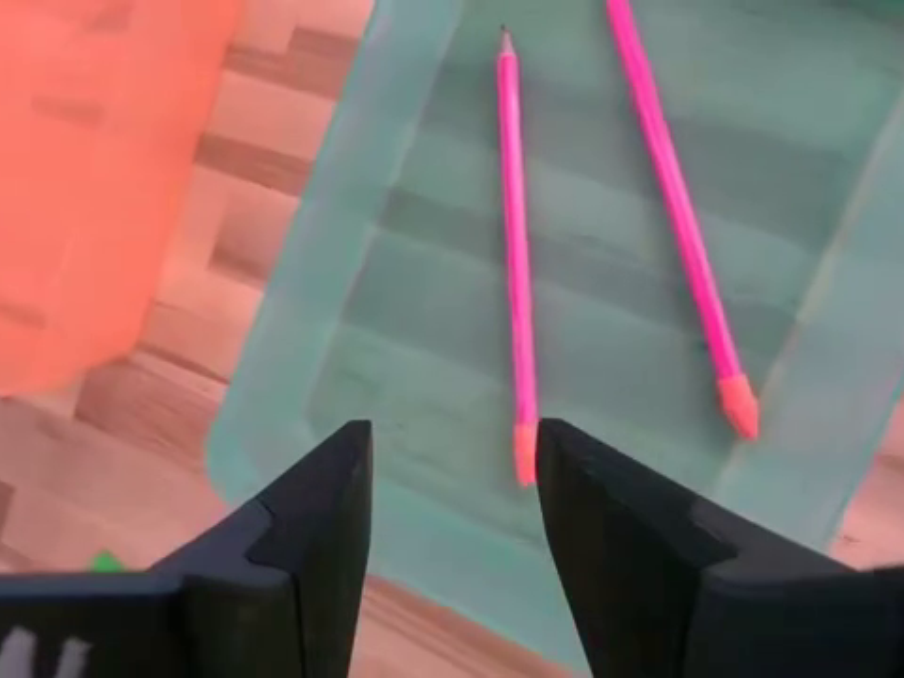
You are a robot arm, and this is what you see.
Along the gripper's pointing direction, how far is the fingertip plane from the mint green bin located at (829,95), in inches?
roughly 6.0 inches
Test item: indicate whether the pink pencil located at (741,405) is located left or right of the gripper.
right
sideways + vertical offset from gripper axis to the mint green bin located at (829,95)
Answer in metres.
0.150 metres right, then 0.062 metres up
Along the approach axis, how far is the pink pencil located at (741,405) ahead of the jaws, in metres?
roughly 0.111 metres
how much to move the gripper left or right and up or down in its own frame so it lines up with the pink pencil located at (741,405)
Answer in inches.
4.6 inches right, then 1.9 inches down
